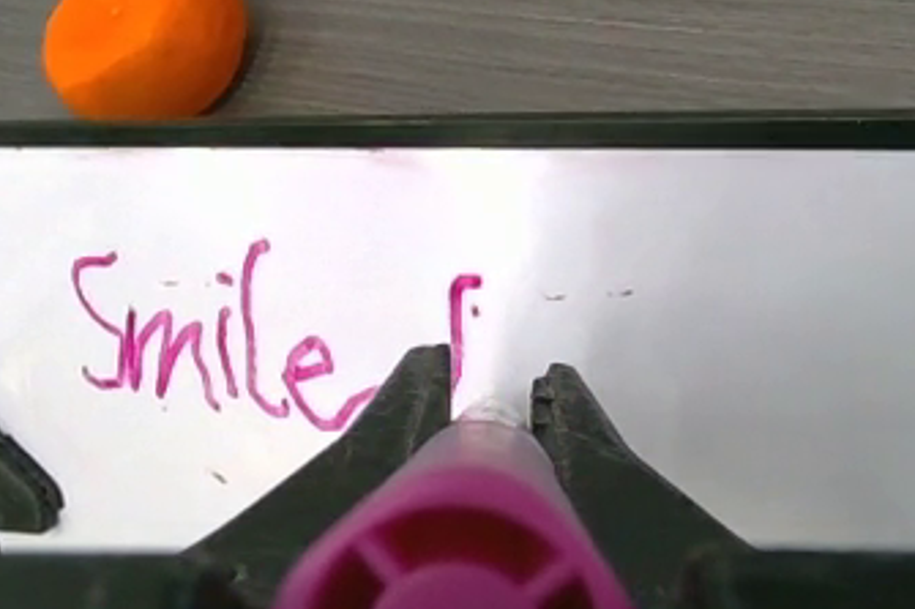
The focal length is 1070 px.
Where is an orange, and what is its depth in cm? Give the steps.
Pixel: (143, 36)
Edges: (47, 23), (247, 23)
Size in pixels = 247 − 47 = 200 px
Actual size ≈ 8.0 cm
Depth = focal length × actual size / size in pixels = 1070 × 8.0 / 200 = 42.8 cm
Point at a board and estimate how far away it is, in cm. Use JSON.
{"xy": [897, 331], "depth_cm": 16.5}
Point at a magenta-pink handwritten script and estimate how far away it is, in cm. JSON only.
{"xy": [162, 345], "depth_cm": 23.9}
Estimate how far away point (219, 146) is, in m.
0.216
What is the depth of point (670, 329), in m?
0.182
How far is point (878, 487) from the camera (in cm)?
17.4
